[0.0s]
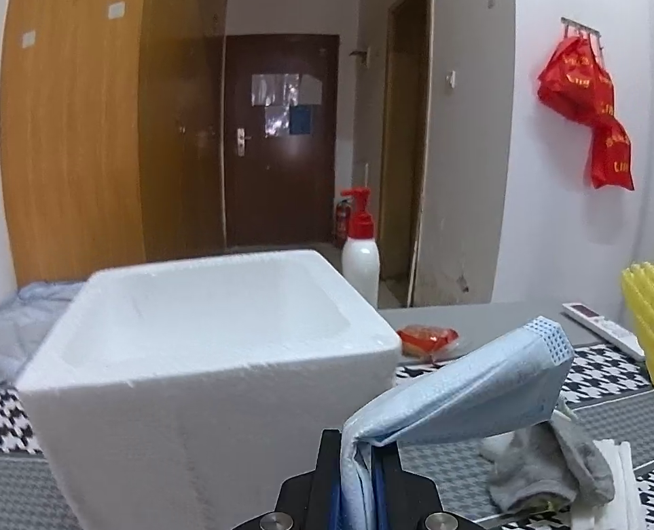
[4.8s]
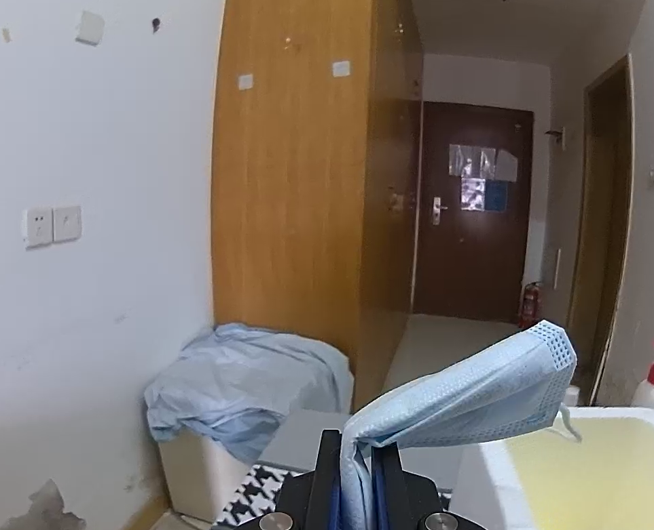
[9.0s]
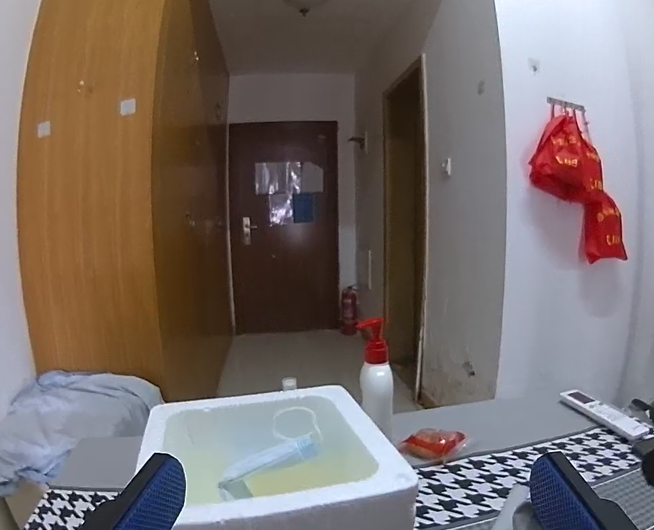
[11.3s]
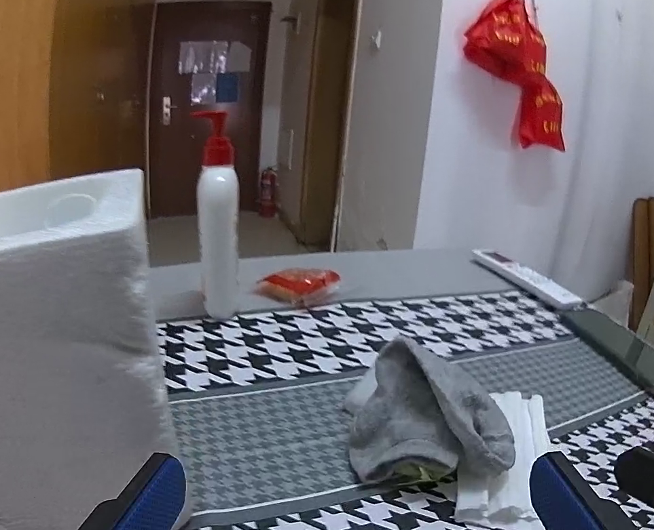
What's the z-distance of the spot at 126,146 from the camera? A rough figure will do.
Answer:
2.6 m or so.
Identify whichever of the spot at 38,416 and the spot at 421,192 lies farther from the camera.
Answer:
The spot at 421,192 is further.
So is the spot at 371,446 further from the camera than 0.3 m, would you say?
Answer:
no
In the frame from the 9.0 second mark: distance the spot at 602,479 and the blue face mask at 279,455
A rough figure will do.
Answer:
That's roughly 0.4 m.
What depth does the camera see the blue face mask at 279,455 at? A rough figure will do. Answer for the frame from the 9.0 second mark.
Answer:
0.3 m.
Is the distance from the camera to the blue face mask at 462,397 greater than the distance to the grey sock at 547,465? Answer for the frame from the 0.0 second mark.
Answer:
no
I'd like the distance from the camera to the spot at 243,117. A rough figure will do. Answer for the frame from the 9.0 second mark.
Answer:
Estimated at 3.8 m.
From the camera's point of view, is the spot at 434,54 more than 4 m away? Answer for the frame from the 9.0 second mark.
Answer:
no
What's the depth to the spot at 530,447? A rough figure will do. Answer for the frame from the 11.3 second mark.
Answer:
Approximately 0.2 m.
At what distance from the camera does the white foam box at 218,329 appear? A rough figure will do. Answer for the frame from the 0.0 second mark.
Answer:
0.3 m, roughly.
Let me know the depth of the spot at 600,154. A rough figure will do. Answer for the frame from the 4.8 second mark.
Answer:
Approximately 2.3 m.
